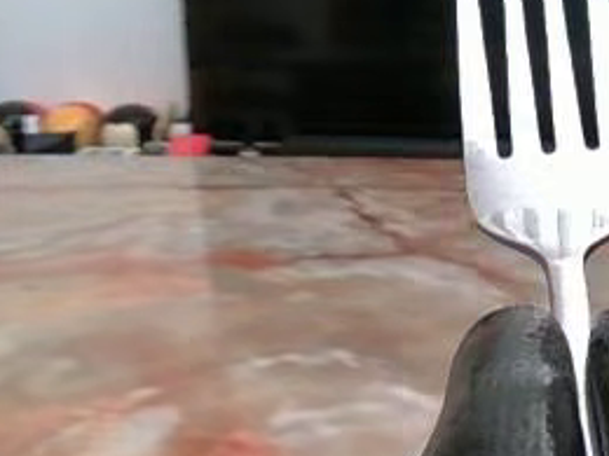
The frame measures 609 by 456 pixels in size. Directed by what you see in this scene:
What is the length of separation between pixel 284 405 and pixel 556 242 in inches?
13.41

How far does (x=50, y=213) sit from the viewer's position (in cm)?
83.5

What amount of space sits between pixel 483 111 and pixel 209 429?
322mm

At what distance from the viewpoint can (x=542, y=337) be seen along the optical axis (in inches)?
3.38

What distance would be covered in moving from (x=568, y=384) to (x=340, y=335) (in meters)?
0.45

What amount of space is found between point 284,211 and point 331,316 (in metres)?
0.26

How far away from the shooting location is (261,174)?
94.6 centimetres

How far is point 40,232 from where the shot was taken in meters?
0.77

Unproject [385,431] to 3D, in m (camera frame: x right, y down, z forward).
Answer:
(0.035, 0.089, 0.411)

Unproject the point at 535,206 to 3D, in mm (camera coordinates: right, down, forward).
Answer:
(30, -3, 120)

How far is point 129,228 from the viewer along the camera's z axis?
77.5 centimetres

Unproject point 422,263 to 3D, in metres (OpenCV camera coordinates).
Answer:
(0.081, 0.024, 0.646)

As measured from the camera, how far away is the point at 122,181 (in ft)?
3.12

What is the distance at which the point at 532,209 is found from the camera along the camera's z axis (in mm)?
120

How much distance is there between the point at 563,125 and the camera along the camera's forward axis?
4.92 inches

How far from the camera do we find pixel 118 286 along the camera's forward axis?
24.76 inches

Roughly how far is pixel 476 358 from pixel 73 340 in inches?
18.91

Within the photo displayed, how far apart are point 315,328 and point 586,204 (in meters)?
0.42
